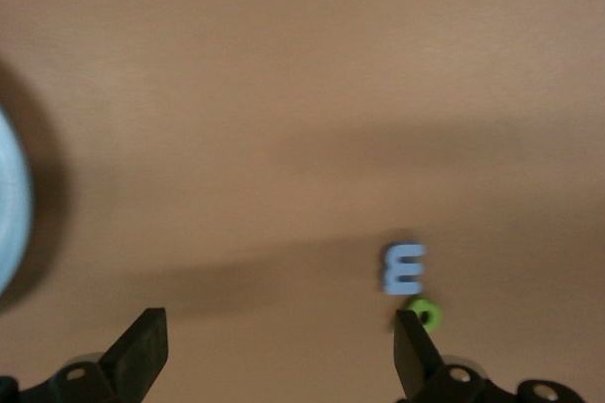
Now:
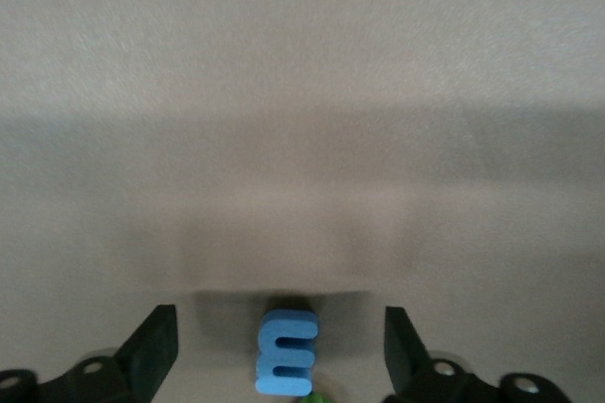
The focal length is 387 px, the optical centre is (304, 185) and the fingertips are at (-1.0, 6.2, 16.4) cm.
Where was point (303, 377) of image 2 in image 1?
[415, 281]
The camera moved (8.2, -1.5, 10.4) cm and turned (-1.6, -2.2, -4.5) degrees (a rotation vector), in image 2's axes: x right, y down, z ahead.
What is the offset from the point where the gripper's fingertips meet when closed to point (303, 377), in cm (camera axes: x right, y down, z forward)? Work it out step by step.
In image 1: (415, 281)
Lens distortion: small
With the camera's turn undone = (415, 281) rotated by (1.6, 2.2, 4.5) degrees = (423, 280)
Parallax in x = 423 − 303 = 120 px
Pixels from centre = 423 − 304 = 119 px
Depth = (focal length × move right − pixels from centre × move ahead) / parallax = (387 × 8.2 − 119 × 10.4) / 120 = (3173.4 − 1237.6) / 120 = 1935.8 / 120 = 16.1 cm
Right of the camera = (x − centre x) × depth / focal length = (303 − 304) × 16.1 / 387 = 0.0 cm
Down from the camera = (y − centre y) × depth / focal length = (377 − 185) × 16.1 / 387 = 8.0 cm
Offset = (right, down, depth) − fingertips = (0.0, 8.0, 16.1) − (-1.0, 6.2, 16.4) = (1.0, 1.8, -0.3) cm
If I closed now, would that point be between the fingertips? no
